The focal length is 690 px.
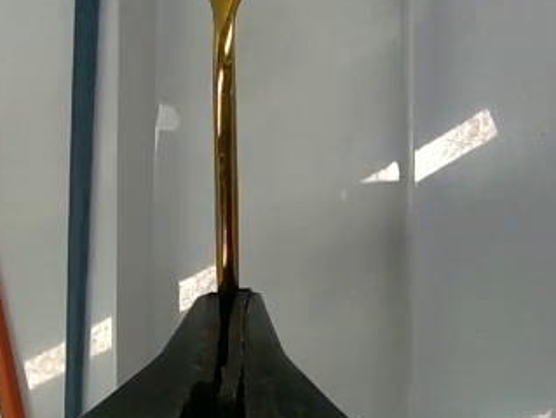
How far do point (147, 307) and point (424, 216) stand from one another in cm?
9.0

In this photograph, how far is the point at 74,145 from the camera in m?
0.219

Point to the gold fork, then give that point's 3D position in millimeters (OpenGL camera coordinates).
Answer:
[223, 60], at (-11, 29, -135)

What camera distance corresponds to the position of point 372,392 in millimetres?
208

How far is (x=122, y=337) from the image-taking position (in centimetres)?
21.8

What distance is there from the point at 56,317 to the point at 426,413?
0.394 feet

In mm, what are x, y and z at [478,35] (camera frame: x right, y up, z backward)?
(59, 51, -205)

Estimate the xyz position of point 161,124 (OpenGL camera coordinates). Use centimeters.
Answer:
(-3.7, 2.7, -21.7)

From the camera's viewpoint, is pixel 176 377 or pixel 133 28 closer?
pixel 176 377

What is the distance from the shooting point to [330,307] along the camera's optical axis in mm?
210

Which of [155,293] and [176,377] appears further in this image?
[155,293]

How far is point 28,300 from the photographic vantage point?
0.223m

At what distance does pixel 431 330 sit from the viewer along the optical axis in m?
0.206

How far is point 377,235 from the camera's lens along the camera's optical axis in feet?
0.684

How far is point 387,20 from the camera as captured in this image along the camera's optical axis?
0.209m

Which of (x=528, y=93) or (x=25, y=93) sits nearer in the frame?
(x=528, y=93)

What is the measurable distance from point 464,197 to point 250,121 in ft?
0.225
